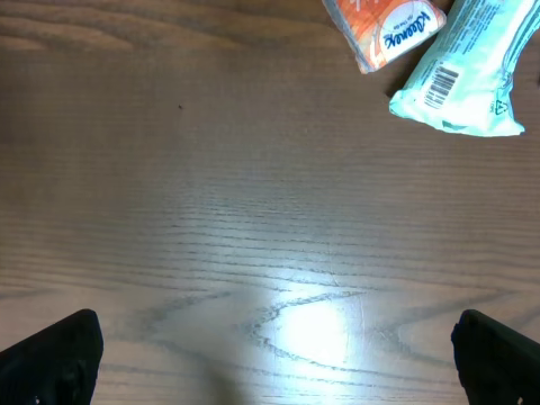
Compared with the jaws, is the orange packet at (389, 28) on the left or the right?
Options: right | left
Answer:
right
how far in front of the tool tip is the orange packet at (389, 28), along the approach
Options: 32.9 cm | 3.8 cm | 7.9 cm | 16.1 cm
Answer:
16.1 cm
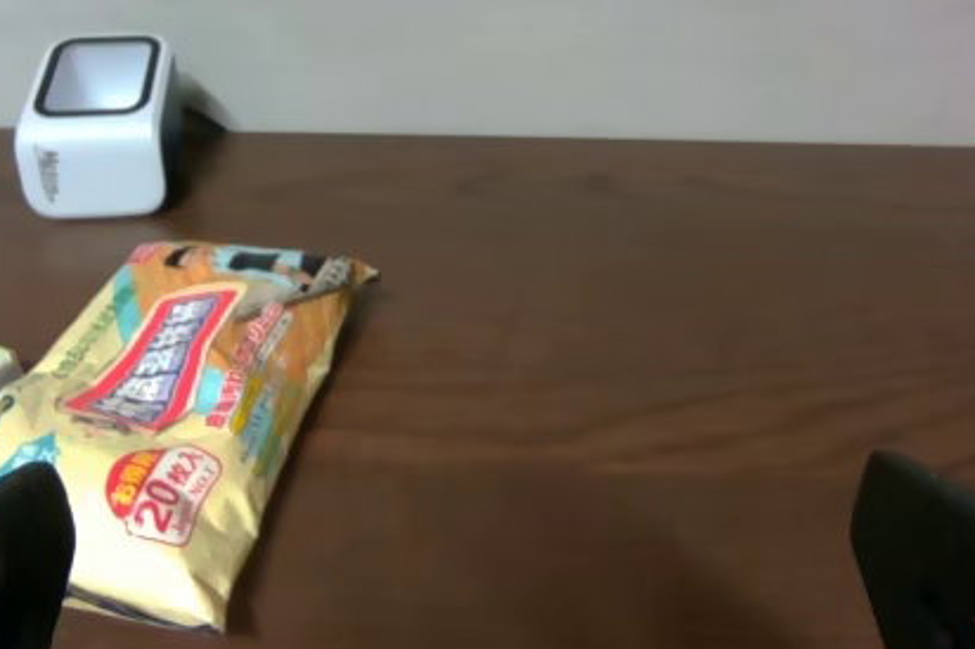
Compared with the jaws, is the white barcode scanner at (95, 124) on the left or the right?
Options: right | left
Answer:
left
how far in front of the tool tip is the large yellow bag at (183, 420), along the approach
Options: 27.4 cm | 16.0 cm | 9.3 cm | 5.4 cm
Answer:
16.0 cm
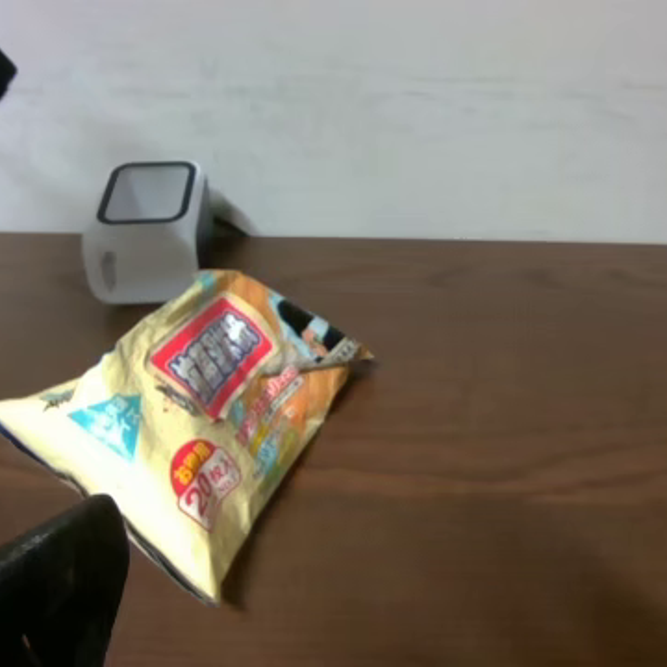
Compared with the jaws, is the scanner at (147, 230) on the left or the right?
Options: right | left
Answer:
left
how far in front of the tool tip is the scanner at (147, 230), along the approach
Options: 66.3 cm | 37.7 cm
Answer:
37.7 cm
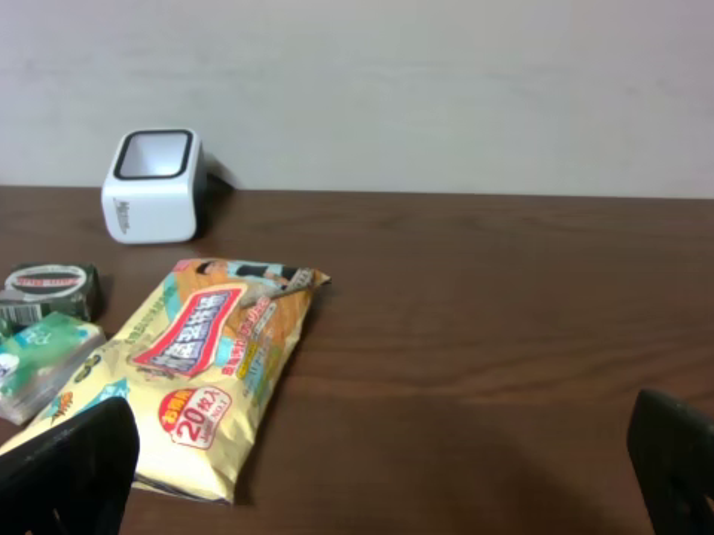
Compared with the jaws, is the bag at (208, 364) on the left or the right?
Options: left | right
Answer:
left
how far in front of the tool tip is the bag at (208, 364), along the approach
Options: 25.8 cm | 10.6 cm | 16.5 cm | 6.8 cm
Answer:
16.5 cm
